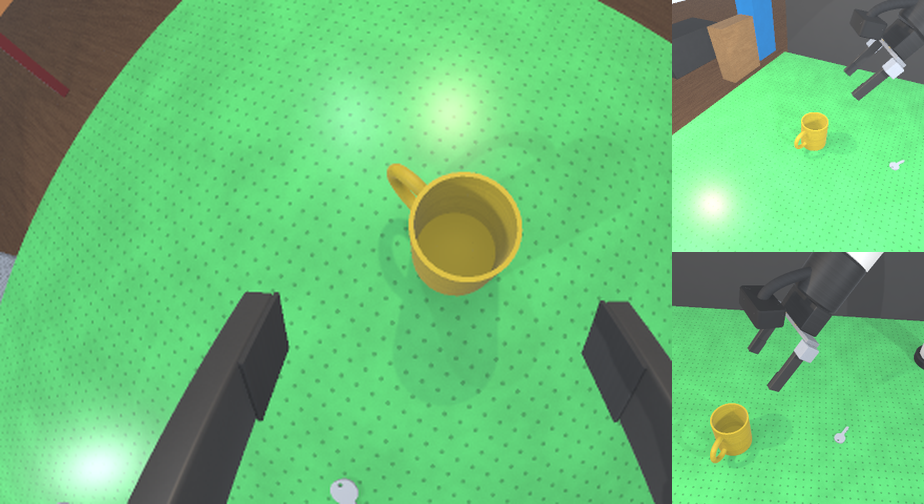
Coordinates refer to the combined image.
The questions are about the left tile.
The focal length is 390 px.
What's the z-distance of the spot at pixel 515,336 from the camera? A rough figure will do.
Depth: 0.26 metres.
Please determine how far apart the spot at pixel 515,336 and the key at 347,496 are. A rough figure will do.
That's roughly 0.18 metres.
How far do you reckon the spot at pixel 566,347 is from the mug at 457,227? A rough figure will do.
About 0.13 metres apart.
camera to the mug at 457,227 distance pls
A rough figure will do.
About 0.29 metres.
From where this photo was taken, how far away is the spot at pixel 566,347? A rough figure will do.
It's 0.25 metres away.
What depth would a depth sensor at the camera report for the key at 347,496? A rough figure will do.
About 0.26 metres.
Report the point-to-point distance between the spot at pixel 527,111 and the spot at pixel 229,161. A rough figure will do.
About 0.28 metres, straight-line.
